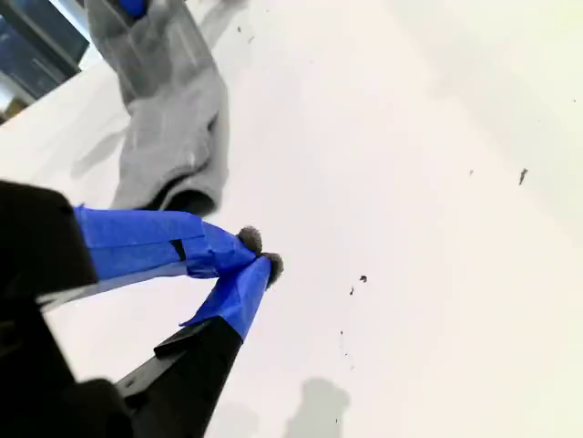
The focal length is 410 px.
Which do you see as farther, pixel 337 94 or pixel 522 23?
pixel 337 94

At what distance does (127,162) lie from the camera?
1.205ft

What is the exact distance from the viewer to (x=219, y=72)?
383 millimetres

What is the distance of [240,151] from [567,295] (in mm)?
218

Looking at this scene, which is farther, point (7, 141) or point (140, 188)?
point (7, 141)

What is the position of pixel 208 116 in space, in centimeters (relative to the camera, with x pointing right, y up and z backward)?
(-7.2, 8.4, -34.1)

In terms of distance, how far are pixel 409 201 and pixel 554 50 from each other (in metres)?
0.107

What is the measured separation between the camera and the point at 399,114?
0.243m

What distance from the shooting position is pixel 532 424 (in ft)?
0.457

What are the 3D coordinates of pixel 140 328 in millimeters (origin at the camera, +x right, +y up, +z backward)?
(-93, -66, -250)

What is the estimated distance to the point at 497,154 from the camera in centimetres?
20.0

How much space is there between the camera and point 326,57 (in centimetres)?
31.0

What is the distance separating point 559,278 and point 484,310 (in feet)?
0.100

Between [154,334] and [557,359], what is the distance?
0.200 m

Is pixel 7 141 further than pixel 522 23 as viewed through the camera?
Yes

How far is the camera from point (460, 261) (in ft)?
0.596

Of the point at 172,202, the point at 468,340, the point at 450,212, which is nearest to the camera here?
the point at 468,340

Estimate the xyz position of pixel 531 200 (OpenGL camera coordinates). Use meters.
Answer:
(0.104, 0.008, -0.181)

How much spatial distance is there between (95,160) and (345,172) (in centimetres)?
29.7

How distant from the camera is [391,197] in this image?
0.709 feet

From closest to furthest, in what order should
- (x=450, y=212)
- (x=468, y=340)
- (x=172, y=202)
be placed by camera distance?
(x=468, y=340)
(x=450, y=212)
(x=172, y=202)

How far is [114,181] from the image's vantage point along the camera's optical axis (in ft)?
1.226
